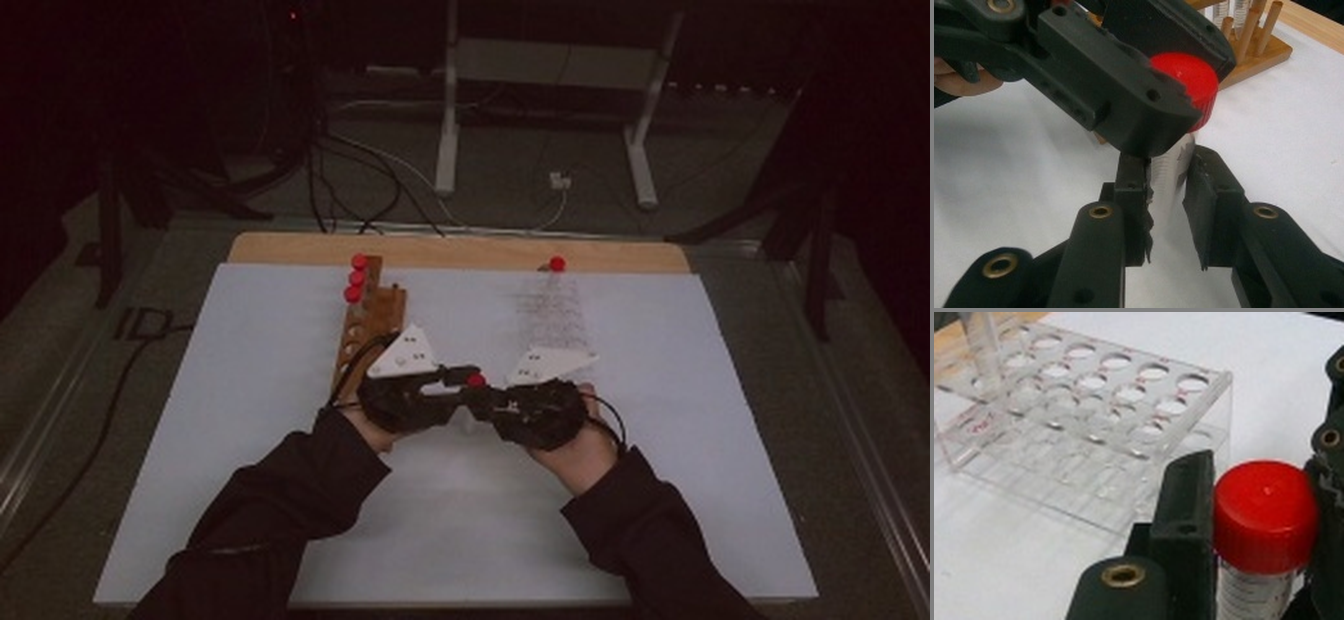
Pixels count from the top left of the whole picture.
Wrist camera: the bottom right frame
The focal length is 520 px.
sensor-to-point at [1318, 514] distance - 8.3cm
foreground pick, the point at [989, 472] vs the point at [1312, 554] - The point at [1312, 554]
the point at [1312, 554]–the red cap at [1264, 516] distance - 1.3cm
depth to the red cap at [1264, 516] - 8.1cm
extra depth of the point at [1340, 329] over the point at [1035, 377] - 15.8cm
